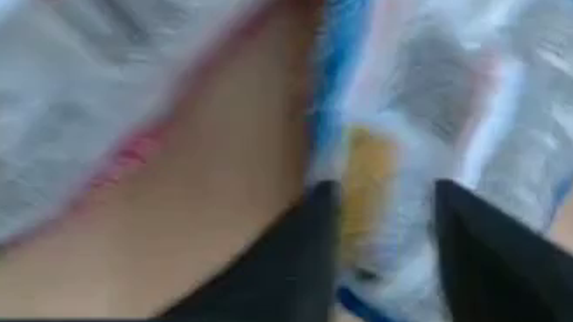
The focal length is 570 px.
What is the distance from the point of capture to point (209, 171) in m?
0.167

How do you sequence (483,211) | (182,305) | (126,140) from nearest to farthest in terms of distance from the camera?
1. (182,305)
2. (483,211)
3. (126,140)

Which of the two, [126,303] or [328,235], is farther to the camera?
[126,303]

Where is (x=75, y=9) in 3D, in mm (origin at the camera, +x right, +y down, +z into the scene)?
(-42, -31, 116)

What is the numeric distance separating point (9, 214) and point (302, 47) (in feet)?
0.294

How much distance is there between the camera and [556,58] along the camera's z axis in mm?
150

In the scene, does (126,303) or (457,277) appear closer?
(457,277)

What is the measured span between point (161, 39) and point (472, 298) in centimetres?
8.6

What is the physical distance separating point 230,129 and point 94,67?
0.171ft

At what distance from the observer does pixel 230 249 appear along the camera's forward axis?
0.563 feet

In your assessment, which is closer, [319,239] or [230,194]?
[319,239]

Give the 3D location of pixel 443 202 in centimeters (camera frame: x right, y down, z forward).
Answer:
(2.7, 0.7, 9.6)

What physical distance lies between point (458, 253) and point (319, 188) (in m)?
0.027

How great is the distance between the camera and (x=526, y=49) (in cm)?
14.4

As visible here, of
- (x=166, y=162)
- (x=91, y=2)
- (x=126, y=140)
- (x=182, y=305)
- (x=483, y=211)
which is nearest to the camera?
(x=182, y=305)

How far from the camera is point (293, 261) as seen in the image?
0.237 feet

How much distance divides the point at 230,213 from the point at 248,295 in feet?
0.350

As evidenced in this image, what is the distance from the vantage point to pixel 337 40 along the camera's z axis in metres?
0.108

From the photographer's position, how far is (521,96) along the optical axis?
5.58 inches

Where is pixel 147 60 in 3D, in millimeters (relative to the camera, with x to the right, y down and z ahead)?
(-31, -23, 129)

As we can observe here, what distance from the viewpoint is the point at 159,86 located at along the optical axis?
134 millimetres

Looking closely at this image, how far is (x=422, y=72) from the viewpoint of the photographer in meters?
0.124

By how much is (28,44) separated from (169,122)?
0.173 feet
